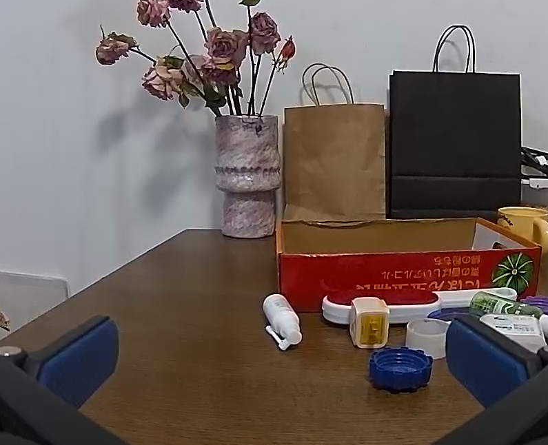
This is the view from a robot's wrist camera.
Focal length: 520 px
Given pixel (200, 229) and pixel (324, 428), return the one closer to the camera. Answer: Pixel (324, 428).
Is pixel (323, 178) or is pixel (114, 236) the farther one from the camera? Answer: Pixel (114, 236).
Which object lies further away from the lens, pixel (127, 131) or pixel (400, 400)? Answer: Pixel (127, 131).
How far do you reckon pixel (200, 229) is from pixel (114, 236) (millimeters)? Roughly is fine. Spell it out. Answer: Two hundred forty-seven millimetres.
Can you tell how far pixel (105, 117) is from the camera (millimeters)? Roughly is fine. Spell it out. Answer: One thousand one hundred thirty-nine millimetres.
